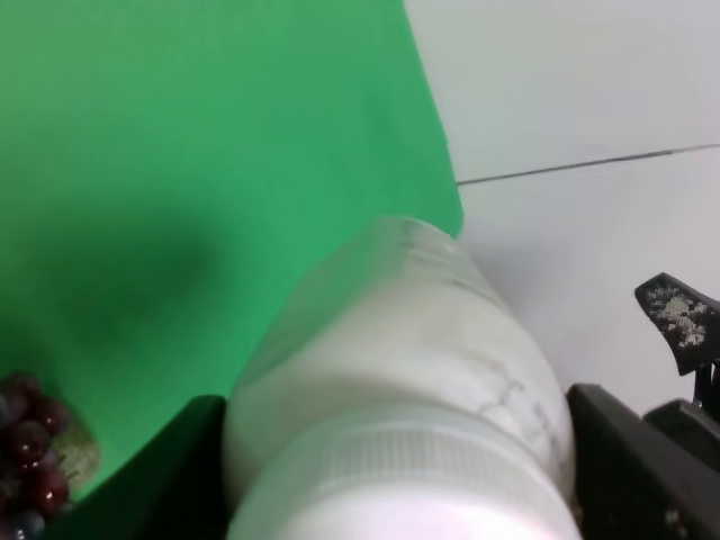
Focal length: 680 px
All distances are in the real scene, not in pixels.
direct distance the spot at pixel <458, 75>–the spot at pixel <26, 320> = 0.431 metres
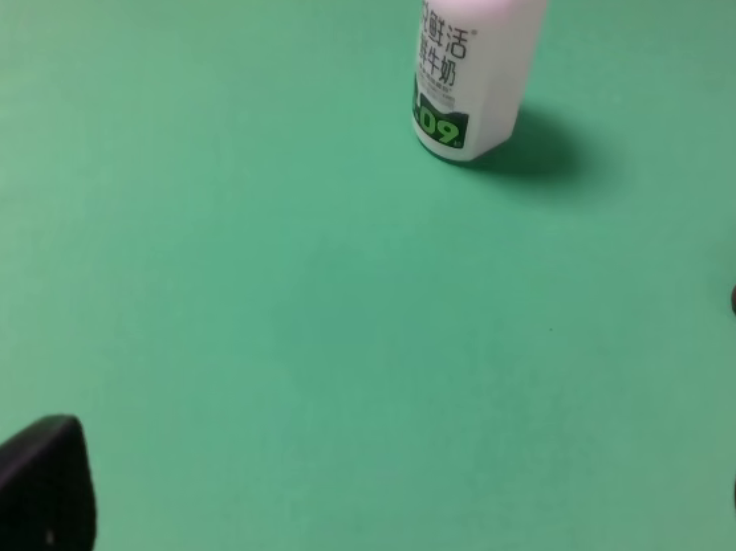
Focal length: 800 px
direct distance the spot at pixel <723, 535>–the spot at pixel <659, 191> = 0.180 metres
